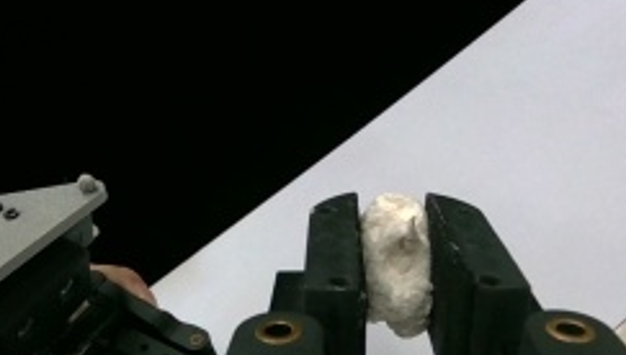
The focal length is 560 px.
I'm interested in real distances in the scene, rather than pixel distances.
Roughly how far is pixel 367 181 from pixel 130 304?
0.24 metres

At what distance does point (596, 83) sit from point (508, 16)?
18.6 cm

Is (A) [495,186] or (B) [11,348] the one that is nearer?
(B) [11,348]

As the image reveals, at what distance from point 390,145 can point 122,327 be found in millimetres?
279

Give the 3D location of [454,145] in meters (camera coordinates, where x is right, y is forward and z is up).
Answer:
(0.100, 0.391, 0.022)

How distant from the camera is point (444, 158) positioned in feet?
1.27

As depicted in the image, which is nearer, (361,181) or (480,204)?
(480,204)

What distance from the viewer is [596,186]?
27.9 cm

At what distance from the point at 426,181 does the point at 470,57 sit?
16.9cm

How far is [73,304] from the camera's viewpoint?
20.5 centimetres

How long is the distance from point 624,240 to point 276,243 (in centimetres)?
24.9

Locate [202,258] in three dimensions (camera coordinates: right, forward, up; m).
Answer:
(-0.093, 0.479, -0.069)

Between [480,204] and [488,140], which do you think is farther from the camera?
[488,140]

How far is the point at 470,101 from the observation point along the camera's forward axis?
0.43 meters

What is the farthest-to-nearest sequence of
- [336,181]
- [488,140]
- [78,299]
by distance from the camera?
[336,181], [488,140], [78,299]

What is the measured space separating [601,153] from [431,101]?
0.614 ft

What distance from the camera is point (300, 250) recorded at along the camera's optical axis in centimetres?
39.8

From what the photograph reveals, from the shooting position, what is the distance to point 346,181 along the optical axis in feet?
1.44

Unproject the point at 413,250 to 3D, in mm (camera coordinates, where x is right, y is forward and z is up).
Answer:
(17, 94, -13)

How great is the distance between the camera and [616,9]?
41.4 centimetres

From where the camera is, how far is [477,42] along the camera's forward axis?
1.669ft

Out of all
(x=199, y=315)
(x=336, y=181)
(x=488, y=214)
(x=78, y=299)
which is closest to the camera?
(x=78, y=299)

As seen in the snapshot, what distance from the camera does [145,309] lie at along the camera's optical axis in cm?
22.0
